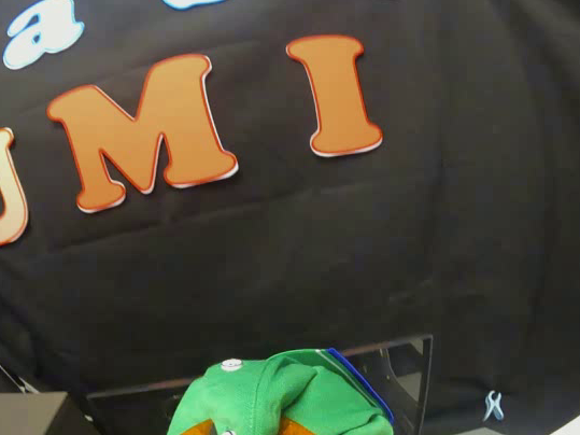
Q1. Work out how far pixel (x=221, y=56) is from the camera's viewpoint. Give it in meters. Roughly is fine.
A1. 0.71 m.

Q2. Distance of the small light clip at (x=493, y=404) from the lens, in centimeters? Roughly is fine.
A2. 94 cm.

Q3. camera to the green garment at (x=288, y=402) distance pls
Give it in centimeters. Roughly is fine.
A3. 13 cm.

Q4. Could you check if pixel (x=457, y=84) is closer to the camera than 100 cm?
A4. Yes.

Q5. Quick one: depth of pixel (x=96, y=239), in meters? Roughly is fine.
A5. 0.77 m.

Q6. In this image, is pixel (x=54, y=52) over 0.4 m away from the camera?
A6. Yes.

